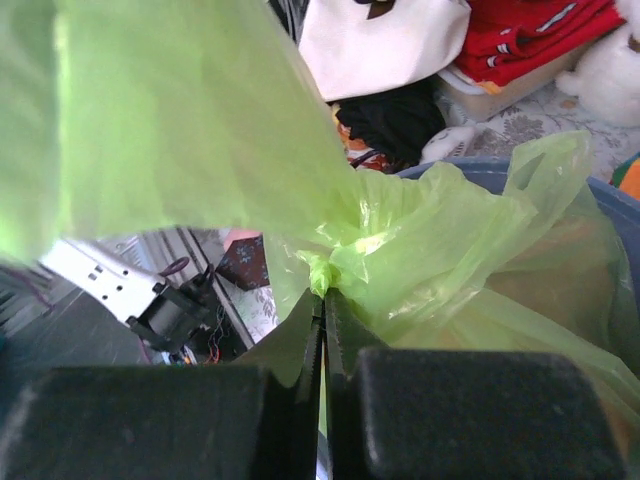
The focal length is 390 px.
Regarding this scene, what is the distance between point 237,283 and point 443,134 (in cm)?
39.1

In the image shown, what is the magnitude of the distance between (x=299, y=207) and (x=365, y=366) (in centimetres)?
12.2

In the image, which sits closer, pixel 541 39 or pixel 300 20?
pixel 541 39

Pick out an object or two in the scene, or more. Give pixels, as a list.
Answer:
- twisted green knot (331, 268)

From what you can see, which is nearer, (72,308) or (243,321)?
(243,321)

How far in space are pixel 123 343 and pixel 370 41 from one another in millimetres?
633

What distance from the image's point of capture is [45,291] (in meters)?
0.74

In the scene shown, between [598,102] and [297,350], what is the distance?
2.088 feet

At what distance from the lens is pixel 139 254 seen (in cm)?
71.8

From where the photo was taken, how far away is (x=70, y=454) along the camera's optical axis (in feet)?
0.10

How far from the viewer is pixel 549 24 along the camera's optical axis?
504 millimetres

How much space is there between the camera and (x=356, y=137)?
2.032ft

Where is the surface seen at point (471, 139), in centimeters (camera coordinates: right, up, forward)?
(22.6, 16.0, 58.3)

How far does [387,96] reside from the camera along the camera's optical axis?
59.4 centimetres

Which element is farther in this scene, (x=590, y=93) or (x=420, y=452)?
(x=590, y=93)

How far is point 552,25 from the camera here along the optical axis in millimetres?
501

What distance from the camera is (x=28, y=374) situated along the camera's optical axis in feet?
2.19

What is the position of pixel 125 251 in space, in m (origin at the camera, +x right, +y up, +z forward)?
(-0.371, -0.011, 0.730)
